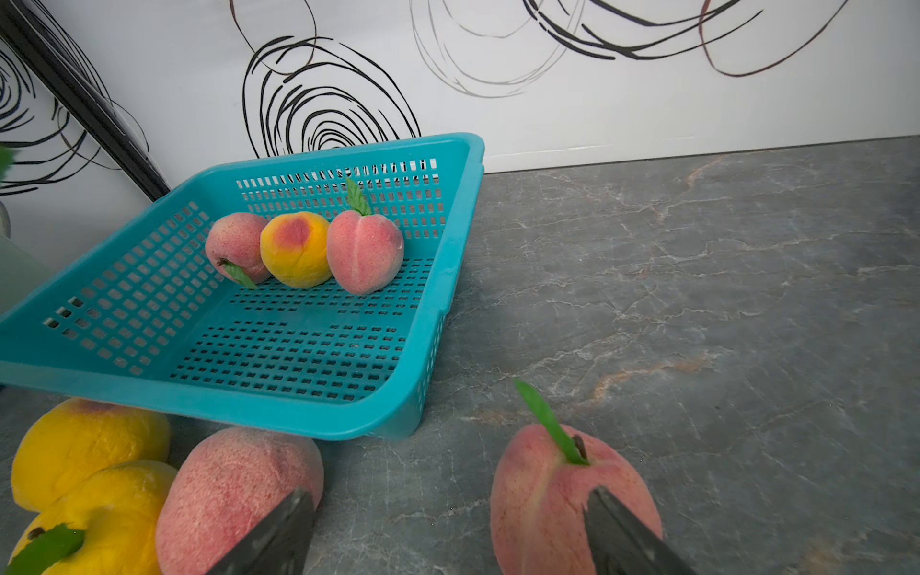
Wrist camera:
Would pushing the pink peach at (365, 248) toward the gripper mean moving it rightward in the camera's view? Yes.
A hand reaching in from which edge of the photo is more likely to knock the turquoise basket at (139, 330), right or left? Left.
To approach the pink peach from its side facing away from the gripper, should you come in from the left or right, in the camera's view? Left.
